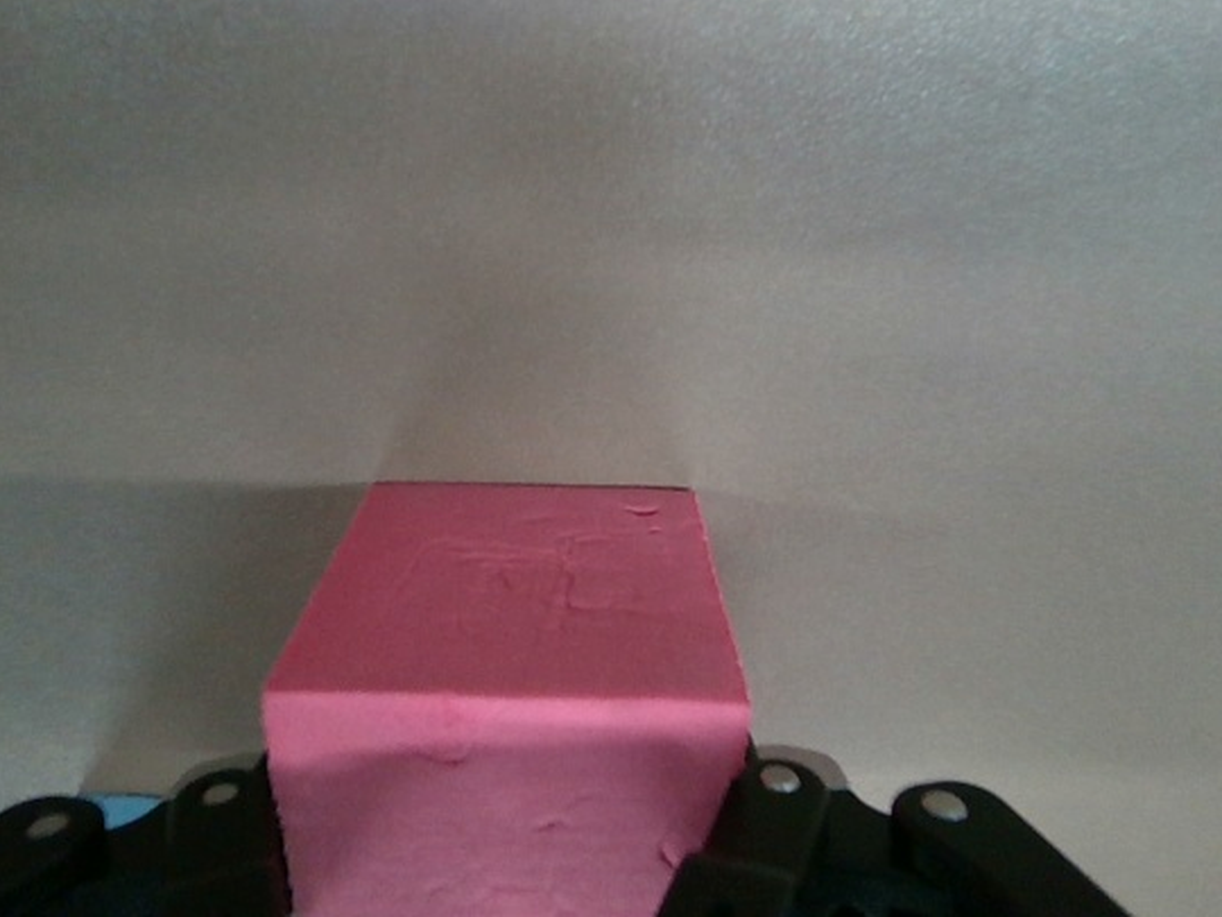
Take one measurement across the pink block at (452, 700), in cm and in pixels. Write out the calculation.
Physical span ≈ 5.8 cm
Endpoints: (263, 700), (747, 700)
Apparent span = 747 - 263 = 484 px
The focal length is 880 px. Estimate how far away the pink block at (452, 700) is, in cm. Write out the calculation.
Depth = focal length * physical span / apparent span = 880 * 5.8 / 484 = 10.5 cm
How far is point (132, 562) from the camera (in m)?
0.164
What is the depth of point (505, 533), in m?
0.140
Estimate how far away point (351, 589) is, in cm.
12.3
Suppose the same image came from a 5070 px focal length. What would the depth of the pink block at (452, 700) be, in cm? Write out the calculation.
Depth = focal length * physical span / apparent span = 5070 * 5.8 / 484 = 60.8 cm
